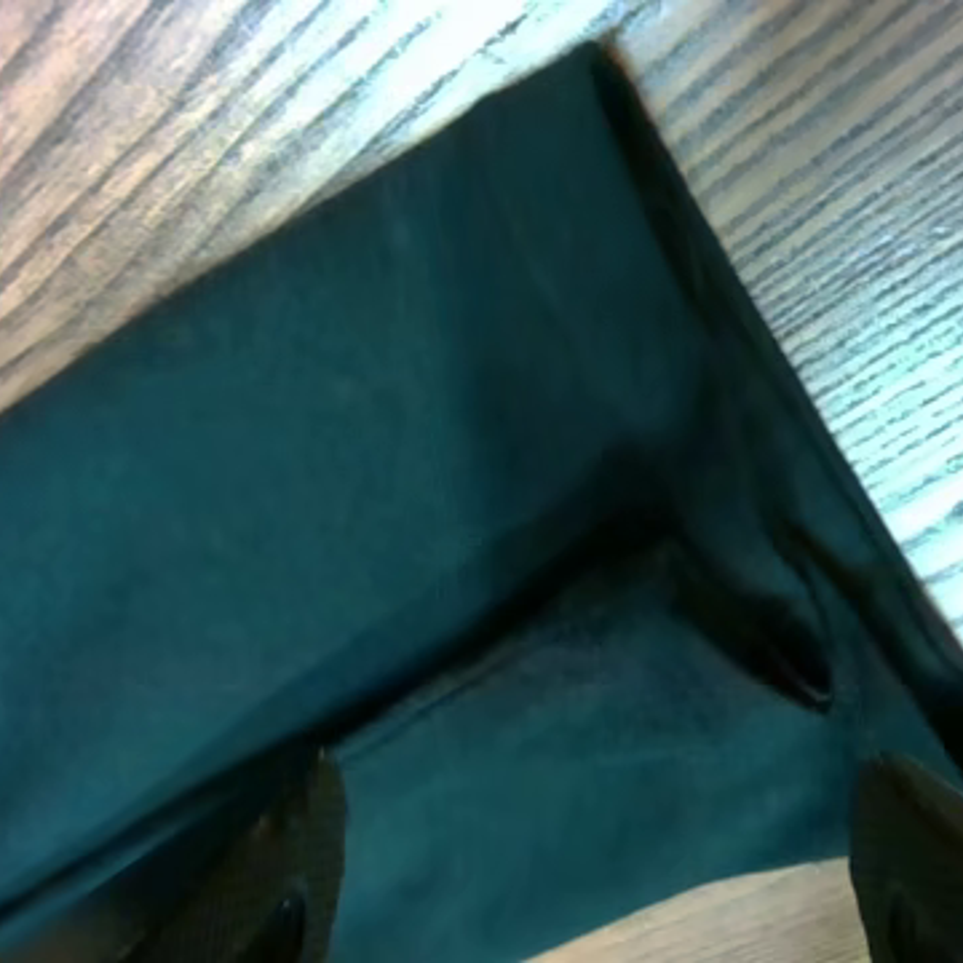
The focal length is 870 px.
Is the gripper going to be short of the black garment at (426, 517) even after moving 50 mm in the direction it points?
Yes

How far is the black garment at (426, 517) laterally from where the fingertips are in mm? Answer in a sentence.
The TCP must translate sideways to align with the black garment at (426, 517), by 32 mm to the left.

